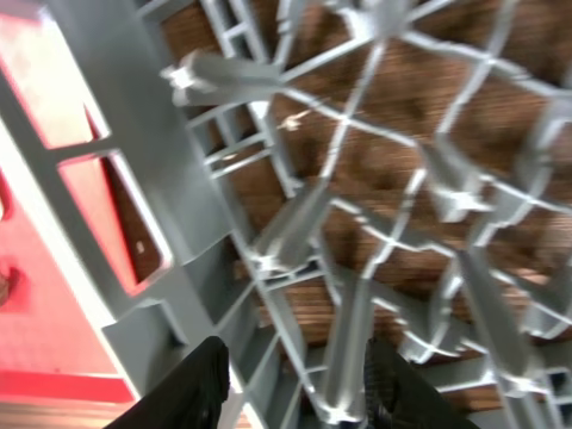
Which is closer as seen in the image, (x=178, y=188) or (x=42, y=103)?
(x=178, y=188)

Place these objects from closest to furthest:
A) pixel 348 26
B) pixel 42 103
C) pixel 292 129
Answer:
pixel 348 26, pixel 292 129, pixel 42 103

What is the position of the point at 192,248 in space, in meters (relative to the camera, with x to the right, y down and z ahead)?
(-0.043, 0.016, 0.180)

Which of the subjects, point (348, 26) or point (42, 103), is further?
point (42, 103)

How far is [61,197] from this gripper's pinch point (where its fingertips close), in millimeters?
90

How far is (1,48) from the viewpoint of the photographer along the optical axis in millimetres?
207

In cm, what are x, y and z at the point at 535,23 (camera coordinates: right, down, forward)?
(9.6, -7.4, 14.5)

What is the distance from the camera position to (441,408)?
2.37 inches

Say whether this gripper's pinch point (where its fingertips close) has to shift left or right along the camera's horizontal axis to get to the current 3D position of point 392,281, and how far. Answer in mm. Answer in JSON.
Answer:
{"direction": "right", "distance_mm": 52}

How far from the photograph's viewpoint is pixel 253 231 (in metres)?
0.205

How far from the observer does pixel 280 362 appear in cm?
22.9

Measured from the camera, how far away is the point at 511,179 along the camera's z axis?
164mm

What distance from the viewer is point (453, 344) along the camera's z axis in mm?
189

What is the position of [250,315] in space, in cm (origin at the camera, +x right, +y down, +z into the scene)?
(-2.0, 5.7, 21.8)

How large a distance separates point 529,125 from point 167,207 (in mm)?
158

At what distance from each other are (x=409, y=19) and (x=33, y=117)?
0.203 m

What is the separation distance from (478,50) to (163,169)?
142 mm

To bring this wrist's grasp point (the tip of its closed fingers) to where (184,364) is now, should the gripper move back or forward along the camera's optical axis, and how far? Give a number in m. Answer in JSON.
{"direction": "back", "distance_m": 0.019}

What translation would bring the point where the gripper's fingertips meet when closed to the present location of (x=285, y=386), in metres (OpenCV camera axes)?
(-0.002, 0.066, 0.131)

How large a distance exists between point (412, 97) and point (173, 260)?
12.5cm

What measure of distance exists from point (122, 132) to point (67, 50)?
0.111 ft

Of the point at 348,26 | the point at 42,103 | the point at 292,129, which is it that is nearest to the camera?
the point at 348,26

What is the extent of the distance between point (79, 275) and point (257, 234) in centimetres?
9.3

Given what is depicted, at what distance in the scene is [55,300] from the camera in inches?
10.41

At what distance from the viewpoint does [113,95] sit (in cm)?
15.6

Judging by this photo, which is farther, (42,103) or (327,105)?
(42,103)

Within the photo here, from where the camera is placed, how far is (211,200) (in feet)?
0.646
